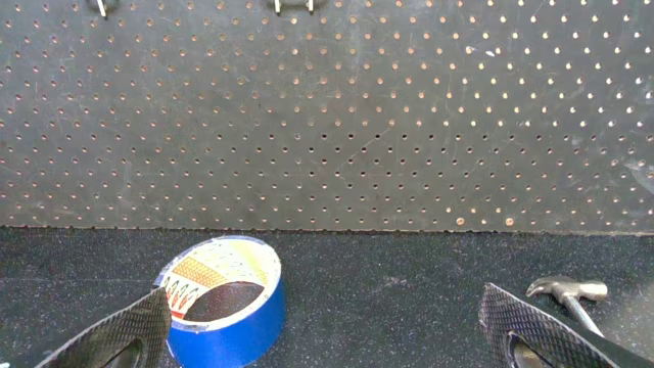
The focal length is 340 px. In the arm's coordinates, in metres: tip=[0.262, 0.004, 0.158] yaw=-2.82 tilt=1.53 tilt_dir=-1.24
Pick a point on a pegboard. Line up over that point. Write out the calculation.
Pegboard: pixel (380, 116)
Spot straight below the gripper: below the picture
Error right in the picture: about 0.046 m
Error up in the picture: about 0.236 m
Picture right, in the arm's axes = (cos(yaw), sin(yaw)) = (cos(-2.82), sin(-2.82)) = (-0.949, -0.316)
Picture up, in the arm's axes = (-sin(yaw), cos(yaw)) = (0.316, -0.949)
Move = error right * picture right + error up * picture up = 0.046 * (-0.949, -0.316) + 0.236 * (0.316, -0.949) = (0.031, -0.238) m
Target = tip + move = (0.262, 0.004) + (0.031, -0.238) = (0.293, -0.234) m
Length of the move = sqrt(0.031^2 + (-0.238)^2) = 0.240 m
Lined up already (within 0.02 m)? 0.240 >= 0.02, so no
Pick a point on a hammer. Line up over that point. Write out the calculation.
Hammer: pixel (568, 289)
Spot straight below the gripper: below the picture
Error right in the picture: about 0.195 m
Error up in the picture: about 0.126 m
Picture right, in the arm's axes = (cos(yaw), sin(yaw)) = (cos(-2.82), sin(-2.82)) = (-0.949, -0.316)
Picture up, in the arm's axes = (-sin(yaw), cos(yaw)) = (0.316, -0.949)
Move = error right * picture right + error up * picture up = 0.195 * (-0.949, -0.316) + 0.126 * (0.316, -0.949) = (-0.145, -0.181) m
Target = tip + move = (0.262, 0.004) + (-0.145, -0.181) = (0.117, -0.177) m
Length of the move = sqrt((-0.145)^2 + (-0.181)^2) = 0.232 m
Lined up already (within 0.02 m)? 0.232 >= 0.02, so no
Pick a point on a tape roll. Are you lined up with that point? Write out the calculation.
Tape roll: pixel (226, 341)
Spot straight below the gripper: below the picture
Error right in the picture: about -0.066 m
Error up in the picture: about 0.063 m
Picture right, in the arm's axes = (cos(yaw), sin(yaw)) = (cos(-2.82), sin(-2.82)) = (-0.949, -0.316)
Picture up, in the arm's axes = (-sin(yaw), cos(yaw)) = (0.316, -0.949)
Move = error right * picture right + error up * picture up = -0.066 * (-0.949, -0.316) + 0.063 * (0.316, -0.949) = (0.083, -0.039) m
Target = tip + move = (0.262, 0.004) + (0.083, -0.039) = (0.345, -0.035) m
Length of the move = sqrt(0.083^2 + (-0.039)^2) = 0.092 m
Lined up (within 0.02 m)? 0.092 >= 0.02, so no
